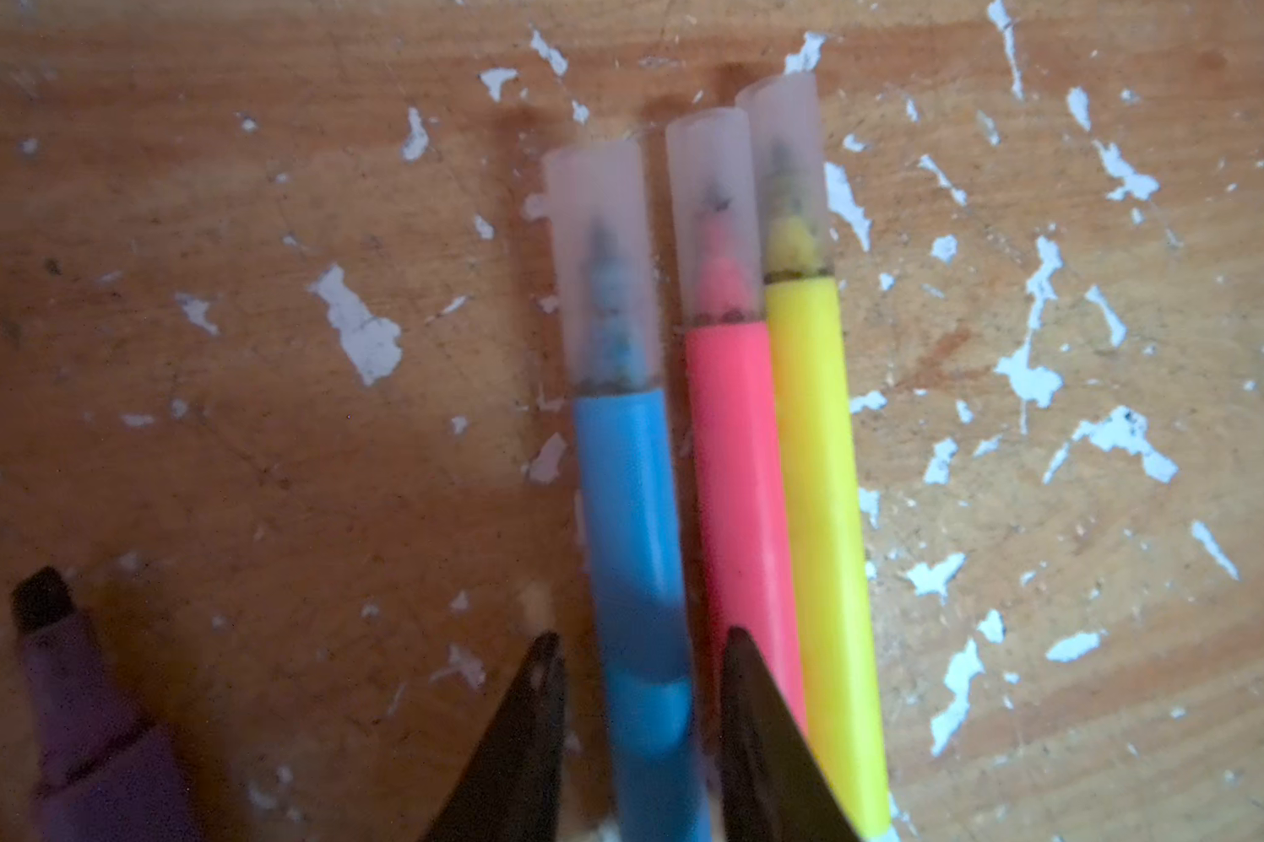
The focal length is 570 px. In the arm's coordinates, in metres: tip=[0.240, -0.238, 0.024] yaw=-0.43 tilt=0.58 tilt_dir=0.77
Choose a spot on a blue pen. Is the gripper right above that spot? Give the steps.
Blue pen: pixel (631, 501)
Going straight down, the gripper lands at: (626, 667)
Gap right in the picture: about 0.000 m
Gap up in the picture: about 0.025 m
Picture right, in the arm's axes = (cos(yaw), sin(yaw)) = (cos(-0.43), sin(-0.43)) = (0.909, -0.417)
Picture up, in the arm's axes = (-sin(yaw), cos(yaw)) = (0.417, 0.909)
Move = gap right * picture right + gap up * picture up = 0.000 * (0.909, -0.417) + 0.025 * (0.417, 0.909) = (0.010, 0.023) m
New position = tip + move = (0.240, -0.238) + (0.010, 0.023) = (0.250, -0.215) m
Length of the move = sqrt(0.010^2 + 0.023^2) = 0.025 m
Lined up (within 0.02 m)? 0.025 >= 0.02, so no
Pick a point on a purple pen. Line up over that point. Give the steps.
Purple pen: pixel (78, 729)
Going straight down, the gripper lands at: (626, 667)
Gap right in the picture: about -0.078 m
Gap up in the picture: about -0.002 m
Picture right, in the arm's axes = (cos(yaw), sin(yaw)) = (cos(-0.43), sin(-0.43)) = (0.909, -0.417)
Picture up, in the arm's axes = (-sin(yaw), cos(yaw)) = (0.417, 0.909)
Move = gap right * picture right + gap up * picture up = -0.078 * (0.909, -0.417) + (-0.002) * (0.417, 0.909) = (-0.072, 0.031) m
New position = tip + move = (0.240, -0.238) + (-0.072, 0.031) = (0.168, -0.207) m
Length of the move = sqrt((-0.072)^2 + 0.031^2) = 0.078 m
Lined up before moving (within 0.02 m)? 0.078 >= 0.02, so no
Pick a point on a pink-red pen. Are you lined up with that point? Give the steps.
Pink-red pen: pixel (737, 466)
Going straight down, the gripper lands at: (626, 667)
Gap right in the picture: about 0.020 m
Gap up in the picture: about 0.030 m
Picture right, in the arm's axes = (cos(yaw), sin(yaw)) = (cos(-0.43), sin(-0.43)) = (0.909, -0.417)
Picture up, in the arm's axes = (-sin(yaw), cos(yaw)) = (0.417, 0.909)
Move = gap right * picture right + gap up * picture up = 0.020 * (0.909, -0.417) + 0.030 * (0.417, 0.909) = (0.031, 0.019) m
New position = tip + move = (0.240, -0.238) + (0.031, 0.019) = (0.271, -0.219) m
Length of the move = sqrt(0.031^2 + 0.019^2) = 0.036 m
Lined up (within 0.02 m)? 0.036 >= 0.02, so no
